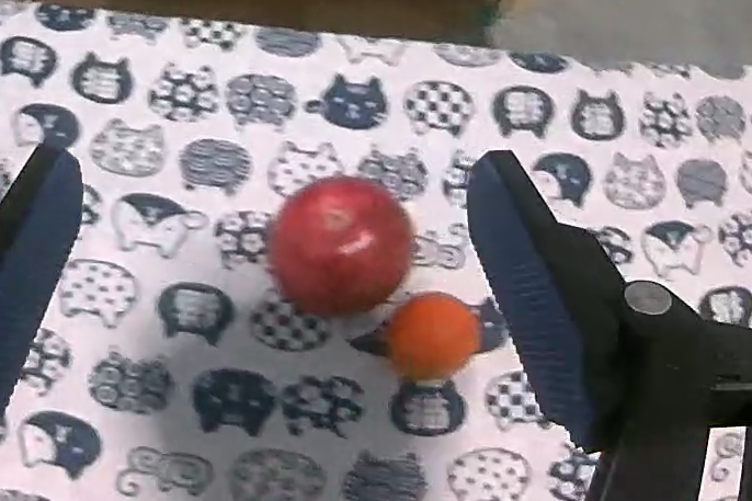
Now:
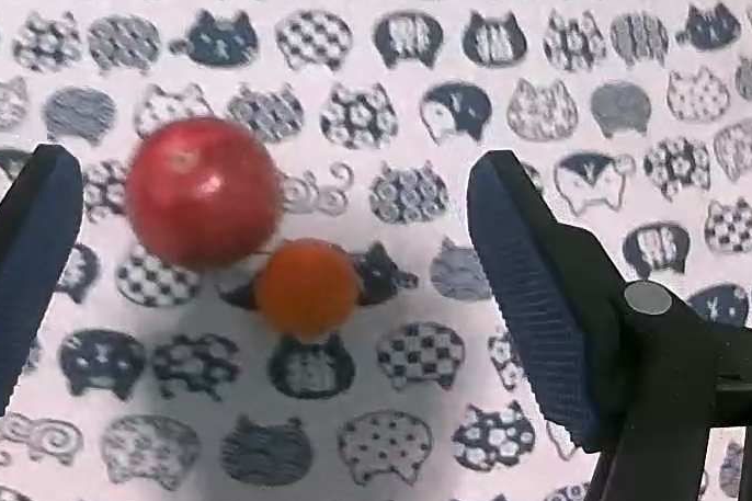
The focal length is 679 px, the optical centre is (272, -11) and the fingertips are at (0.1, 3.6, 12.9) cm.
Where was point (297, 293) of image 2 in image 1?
[422, 341]
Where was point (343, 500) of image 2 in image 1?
out of view
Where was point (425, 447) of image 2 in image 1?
[524, 480]
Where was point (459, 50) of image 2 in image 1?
[567, 124]
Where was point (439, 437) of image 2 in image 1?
[536, 472]
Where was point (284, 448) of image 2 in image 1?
[400, 481]
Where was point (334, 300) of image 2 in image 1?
[456, 349]
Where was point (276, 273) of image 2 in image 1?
[403, 322]
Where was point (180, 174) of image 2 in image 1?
[332, 231]
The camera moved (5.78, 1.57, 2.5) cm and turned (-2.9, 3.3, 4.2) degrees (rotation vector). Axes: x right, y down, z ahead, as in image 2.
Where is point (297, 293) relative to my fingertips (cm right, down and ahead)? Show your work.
In image 1: (422, 341)
Lens distortion: too large to triangulate
Depth ≈ 26.6 cm
Right of the camera ≈ 1.1 cm
Down from the camera ≈ 12.8 cm
From the fingertips = (right, down, depth) − fingertips = (1.1, 12.8, 26.6) − (0.1, 3.6, 12.9) = (1.0, 9.2, 13.7) cm
Would the fingertips close on that exact spot? no
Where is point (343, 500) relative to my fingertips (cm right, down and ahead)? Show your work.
In image 1: out of view, so can't triangulate
Depth ≈ 22.8 cm
Right of the camera ≈ 3.0 cm
Down from the camera ≈ 21.8 cm
From the fingertips = (right, down, depth) − fingertips = (3.0, 21.8, 22.8) − (0.1, 3.6, 12.9) = (2.9, 18.2, 9.9) cm
Would the fingertips close on that exact spot? no
